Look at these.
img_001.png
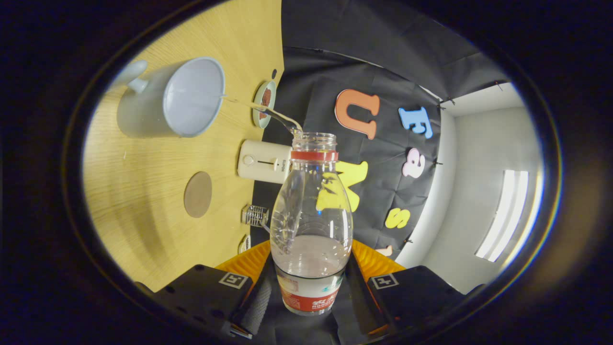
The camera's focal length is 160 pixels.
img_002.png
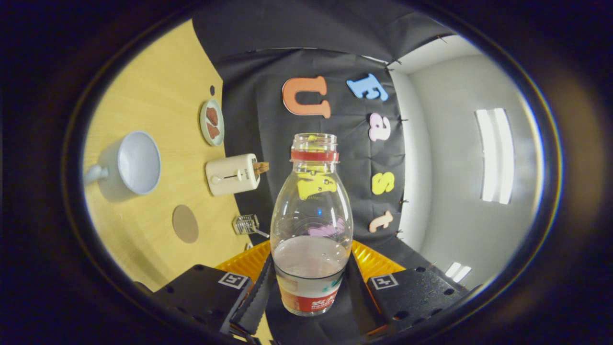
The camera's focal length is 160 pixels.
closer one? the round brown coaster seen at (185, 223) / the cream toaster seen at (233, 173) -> round brown coaster
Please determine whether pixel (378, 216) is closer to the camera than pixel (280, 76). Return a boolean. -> False
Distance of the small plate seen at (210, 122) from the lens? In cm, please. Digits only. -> 46.6
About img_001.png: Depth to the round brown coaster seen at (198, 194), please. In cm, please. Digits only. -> 24.3
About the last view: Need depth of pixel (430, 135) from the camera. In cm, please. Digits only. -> 142.0
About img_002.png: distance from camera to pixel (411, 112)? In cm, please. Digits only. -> 128.6
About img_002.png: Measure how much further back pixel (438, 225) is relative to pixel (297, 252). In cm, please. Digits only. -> 135.1
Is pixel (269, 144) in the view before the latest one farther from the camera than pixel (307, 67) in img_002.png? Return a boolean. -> False
